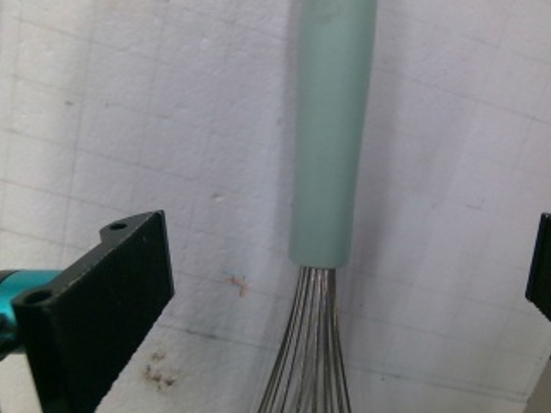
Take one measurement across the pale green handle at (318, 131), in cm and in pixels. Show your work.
Physical size ~ 2.1 cm
Opposite edges: (296, 130), (360, 135)
Size in pixels = sqrt((360 - 296)**2 + (135 - 130)**2) = 64 px
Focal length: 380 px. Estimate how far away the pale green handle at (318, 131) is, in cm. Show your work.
Distance from the camera = focal length * physical size / size in pixels = 380 * 2.1 / 64 = 12.5 cm
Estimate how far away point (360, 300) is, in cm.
15.9
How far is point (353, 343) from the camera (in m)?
0.163
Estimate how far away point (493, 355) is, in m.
0.168
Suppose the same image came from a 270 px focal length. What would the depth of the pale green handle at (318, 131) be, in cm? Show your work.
Distance from the camera = focal length * physical size / size in pixels = 270 * 2.1 / 64 = 8.9 cm
